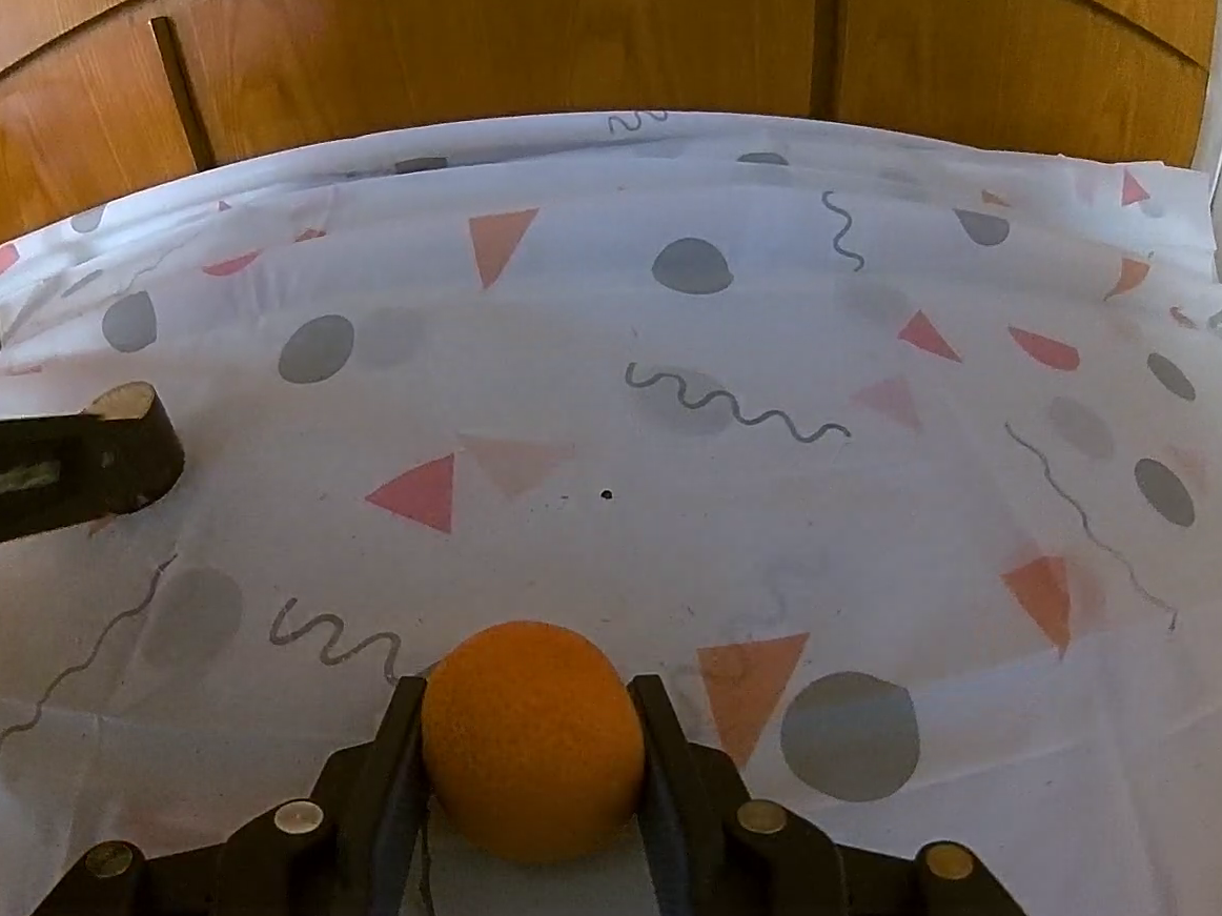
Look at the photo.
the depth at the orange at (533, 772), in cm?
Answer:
9
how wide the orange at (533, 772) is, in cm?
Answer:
3
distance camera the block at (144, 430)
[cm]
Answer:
16
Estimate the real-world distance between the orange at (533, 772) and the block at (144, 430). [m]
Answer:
0.15
